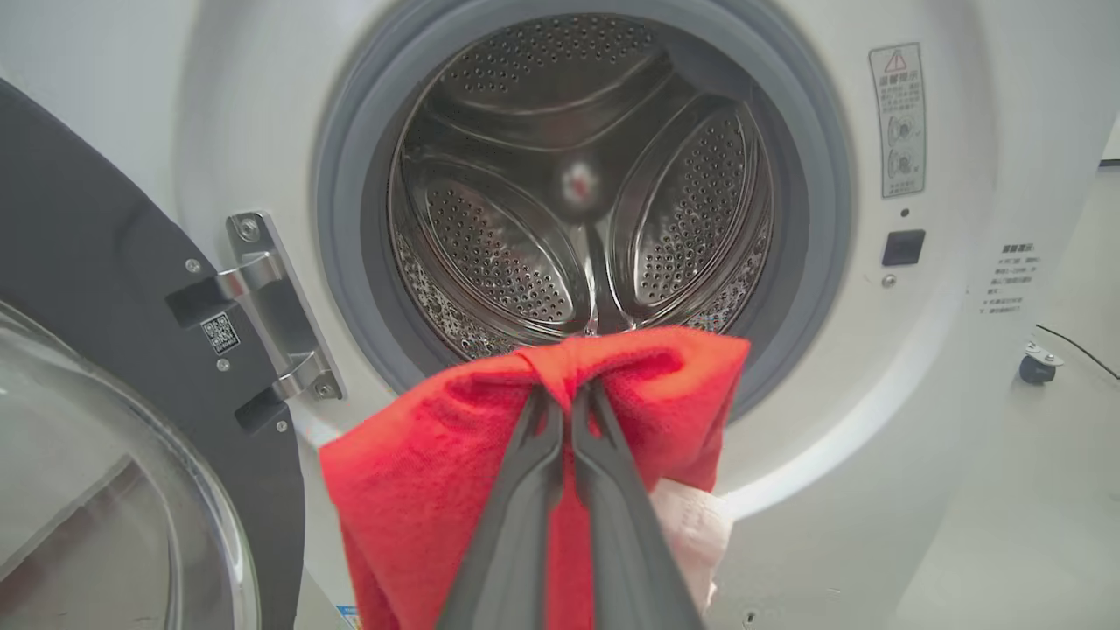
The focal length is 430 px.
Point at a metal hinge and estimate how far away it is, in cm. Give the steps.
Pixel: (258, 283)
Edge pixels: (229, 218), (302, 391)
Apparent size = √((302 - 229)² + (391 - 218)²) = 188 px
Actual size ≈ 10.9 cm
Depth = focal length × actual size / apparent size = 430 × 10.9 / 188 = 24.9 cm
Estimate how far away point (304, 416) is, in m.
0.293
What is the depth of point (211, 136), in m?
0.212
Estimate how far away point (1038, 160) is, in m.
0.198
